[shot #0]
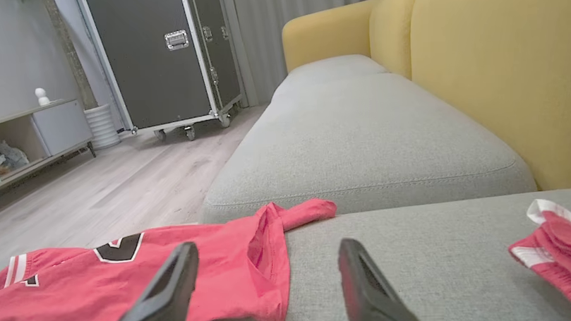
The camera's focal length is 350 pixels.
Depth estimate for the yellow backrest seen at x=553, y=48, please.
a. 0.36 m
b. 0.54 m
b
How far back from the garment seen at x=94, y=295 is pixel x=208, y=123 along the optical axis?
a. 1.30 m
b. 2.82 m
b
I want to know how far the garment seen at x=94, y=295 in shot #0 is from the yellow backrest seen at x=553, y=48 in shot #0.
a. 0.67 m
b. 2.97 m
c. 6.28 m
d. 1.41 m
a
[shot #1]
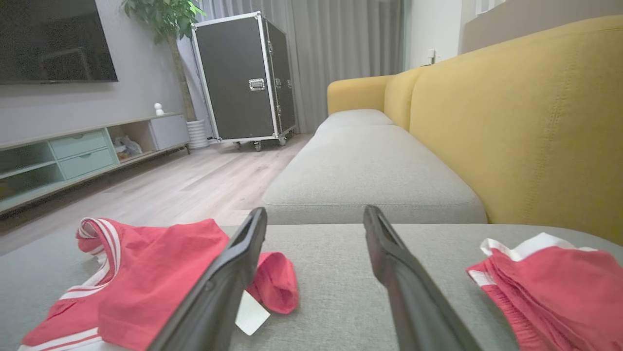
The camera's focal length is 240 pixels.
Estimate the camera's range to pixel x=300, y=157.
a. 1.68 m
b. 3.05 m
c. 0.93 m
c
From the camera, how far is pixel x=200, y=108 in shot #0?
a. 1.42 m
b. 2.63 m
b
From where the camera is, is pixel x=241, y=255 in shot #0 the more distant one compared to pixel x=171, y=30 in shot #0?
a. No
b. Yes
a
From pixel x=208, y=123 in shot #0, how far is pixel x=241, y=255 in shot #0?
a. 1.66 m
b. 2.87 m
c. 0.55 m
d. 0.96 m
b
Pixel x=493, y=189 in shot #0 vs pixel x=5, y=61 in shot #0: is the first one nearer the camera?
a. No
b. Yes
b
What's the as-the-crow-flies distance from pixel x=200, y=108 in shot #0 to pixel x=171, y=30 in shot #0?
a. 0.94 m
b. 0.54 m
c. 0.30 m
b
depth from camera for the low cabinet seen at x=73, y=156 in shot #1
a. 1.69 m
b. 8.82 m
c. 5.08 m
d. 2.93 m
a
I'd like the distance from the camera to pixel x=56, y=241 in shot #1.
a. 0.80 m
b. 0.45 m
b
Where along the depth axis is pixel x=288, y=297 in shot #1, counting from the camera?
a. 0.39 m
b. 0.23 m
b
